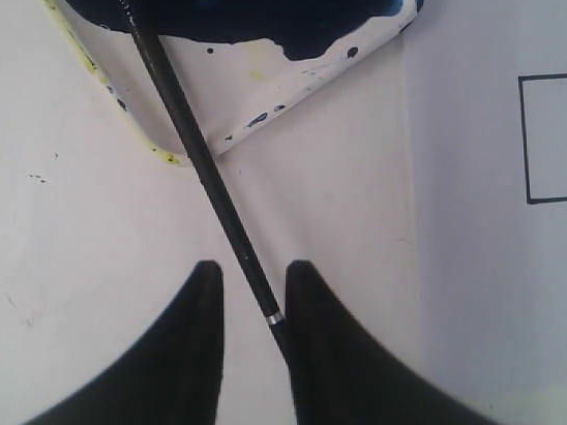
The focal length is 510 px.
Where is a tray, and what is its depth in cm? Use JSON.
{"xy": [241, 82], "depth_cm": 29.7}
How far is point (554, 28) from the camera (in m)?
0.33
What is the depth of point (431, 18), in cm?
31.6
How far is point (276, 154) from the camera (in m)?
0.30
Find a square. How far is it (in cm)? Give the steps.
Location: (549, 96)
Edges: (549, 74), (557, 202)
Size in the image = √((557 - 549)² + (202 - 74)²) = 128 px
Real size ≈ 8.1 cm
Depth = focal length × real size / size in the image = 510 × 8.1 / 128 = 32.3 cm
